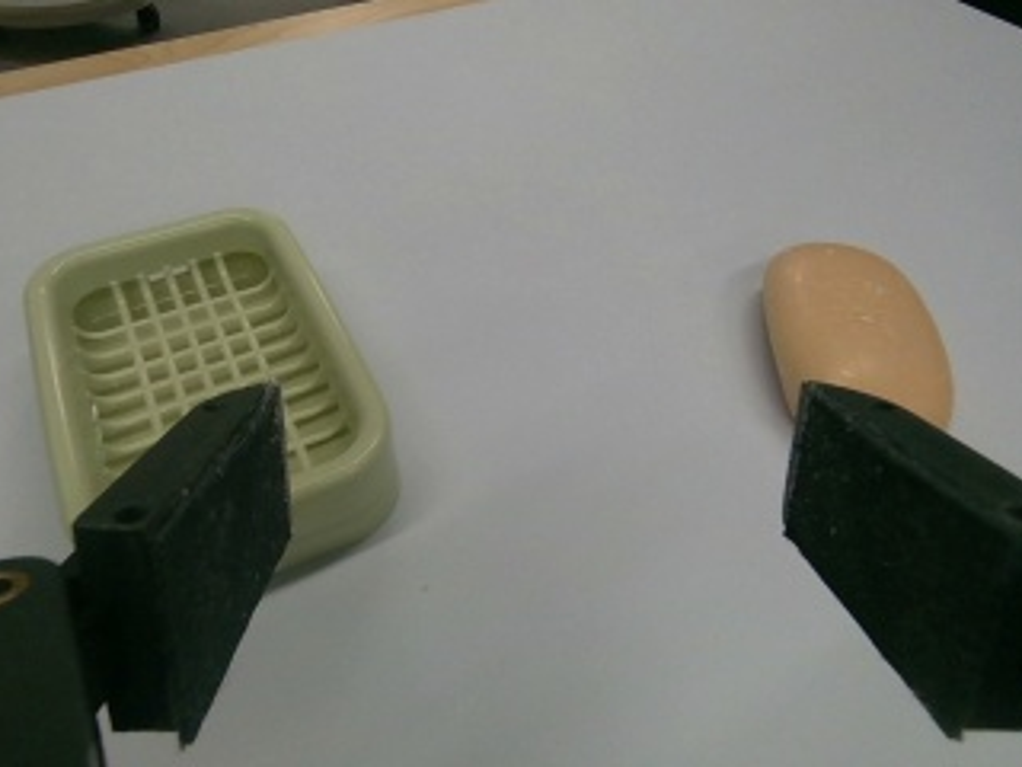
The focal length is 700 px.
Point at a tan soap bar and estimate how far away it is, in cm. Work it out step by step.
Location: (854, 333)
Endpoints: (767, 324), (939, 339)
Apparent span = sqrt((939 - 767)**2 + (339 - 324)**2) = 173 px
Actual span ~ 5.6 cm
Depth = focal length * actual span / apparent span = 700 * 5.6 / 173 = 22.7 cm
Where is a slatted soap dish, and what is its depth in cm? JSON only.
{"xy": [180, 311], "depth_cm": 23.2}
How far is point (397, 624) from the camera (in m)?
0.18
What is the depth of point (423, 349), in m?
0.25
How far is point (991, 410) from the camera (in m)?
0.24
